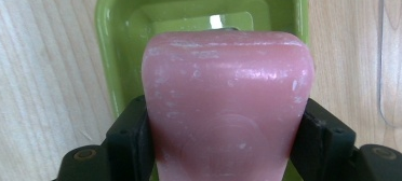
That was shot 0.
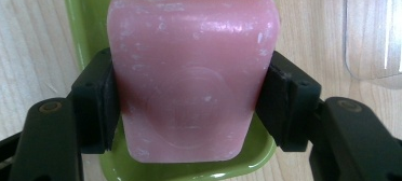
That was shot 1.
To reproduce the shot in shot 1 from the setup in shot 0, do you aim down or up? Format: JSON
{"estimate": "down"}
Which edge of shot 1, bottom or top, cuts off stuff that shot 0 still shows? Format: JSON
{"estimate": "top"}
